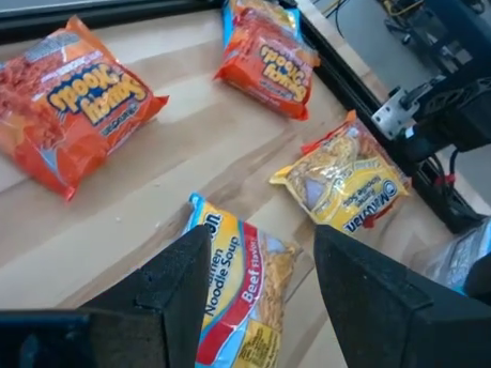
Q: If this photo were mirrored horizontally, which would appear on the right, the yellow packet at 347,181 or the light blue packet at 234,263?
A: The light blue packet
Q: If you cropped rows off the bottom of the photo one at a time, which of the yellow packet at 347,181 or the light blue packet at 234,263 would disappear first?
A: The light blue packet
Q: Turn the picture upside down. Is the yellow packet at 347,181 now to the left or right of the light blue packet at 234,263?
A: Left
